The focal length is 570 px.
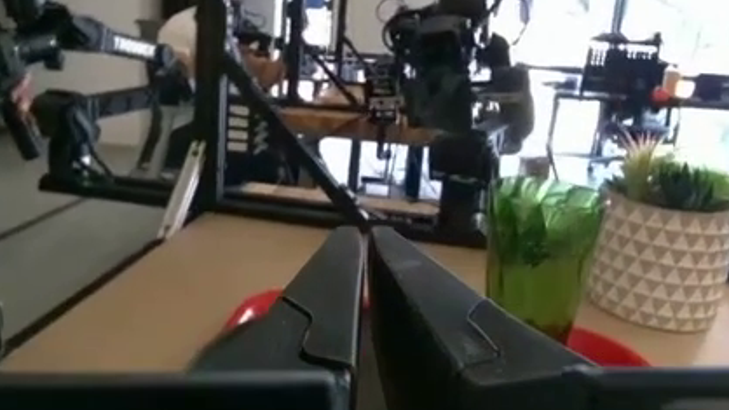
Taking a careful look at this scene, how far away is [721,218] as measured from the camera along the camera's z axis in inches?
23.23

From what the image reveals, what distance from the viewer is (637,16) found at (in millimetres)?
5110

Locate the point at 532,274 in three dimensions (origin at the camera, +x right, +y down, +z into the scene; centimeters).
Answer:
(13.3, 5.4, 47.0)

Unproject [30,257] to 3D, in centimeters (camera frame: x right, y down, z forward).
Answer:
(-166.2, 26.2, 272.4)

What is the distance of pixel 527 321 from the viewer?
485 mm

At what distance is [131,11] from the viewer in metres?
4.429

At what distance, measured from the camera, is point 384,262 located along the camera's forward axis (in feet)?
0.296

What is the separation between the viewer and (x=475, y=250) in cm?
79.0

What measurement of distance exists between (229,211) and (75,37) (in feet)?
1.053

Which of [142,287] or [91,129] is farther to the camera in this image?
[91,129]

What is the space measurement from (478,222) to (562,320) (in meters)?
0.324

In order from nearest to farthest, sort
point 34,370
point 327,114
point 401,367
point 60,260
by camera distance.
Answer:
point 401,367
point 34,370
point 327,114
point 60,260

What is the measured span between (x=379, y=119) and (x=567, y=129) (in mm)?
3918

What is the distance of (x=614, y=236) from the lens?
630 millimetres

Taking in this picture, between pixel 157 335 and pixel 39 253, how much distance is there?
2.679 meters

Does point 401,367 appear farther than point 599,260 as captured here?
No

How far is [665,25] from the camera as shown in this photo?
5.089 metres

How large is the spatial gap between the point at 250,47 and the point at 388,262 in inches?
87.53

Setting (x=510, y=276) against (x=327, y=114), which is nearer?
(x=510, y=276)

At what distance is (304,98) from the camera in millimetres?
2202

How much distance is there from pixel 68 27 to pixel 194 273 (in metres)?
0.341

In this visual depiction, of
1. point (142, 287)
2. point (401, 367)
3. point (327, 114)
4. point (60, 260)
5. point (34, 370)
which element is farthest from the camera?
point (60, 260)

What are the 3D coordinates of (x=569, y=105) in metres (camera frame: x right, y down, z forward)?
(1.871, -0.923, 5.332)
